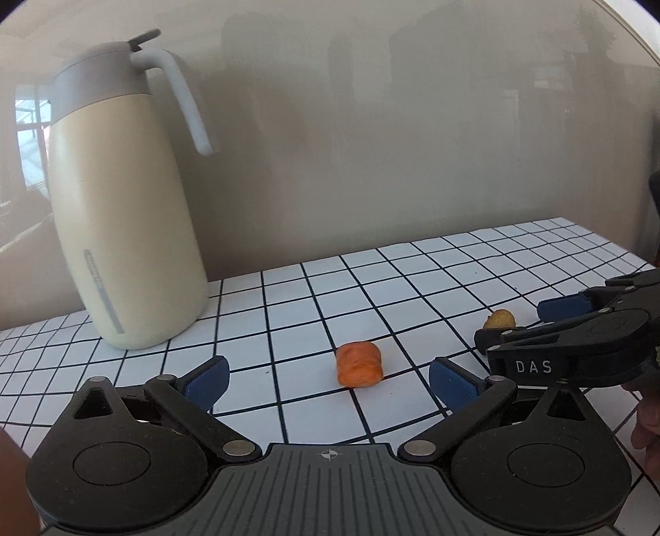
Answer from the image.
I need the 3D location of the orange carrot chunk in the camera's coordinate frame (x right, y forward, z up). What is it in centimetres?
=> (1.8, 18.2, -4.9)
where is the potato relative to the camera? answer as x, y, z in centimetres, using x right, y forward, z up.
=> (12.8, 20.7, -2.7)
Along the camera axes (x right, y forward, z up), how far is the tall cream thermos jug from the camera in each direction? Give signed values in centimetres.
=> (-15.8, 19.1, 6.6)
